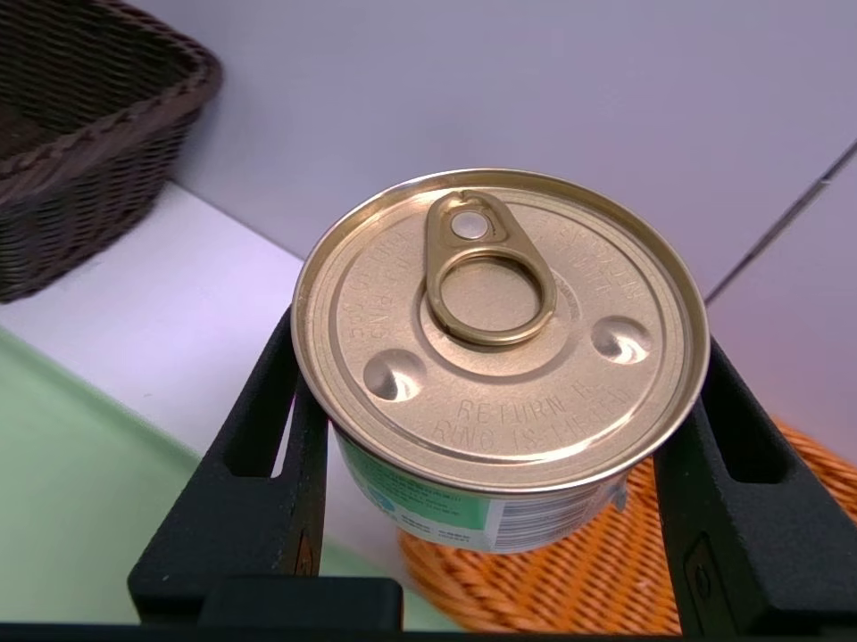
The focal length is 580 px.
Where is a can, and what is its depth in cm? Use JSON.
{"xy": [503, 340], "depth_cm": 9.3}
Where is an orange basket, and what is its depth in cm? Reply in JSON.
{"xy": [586, 585], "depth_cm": 30.0}
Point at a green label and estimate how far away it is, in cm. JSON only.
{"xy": [447, 506], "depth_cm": 8.8}
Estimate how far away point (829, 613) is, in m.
0.065
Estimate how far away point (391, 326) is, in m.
0.097
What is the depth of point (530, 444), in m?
0.085
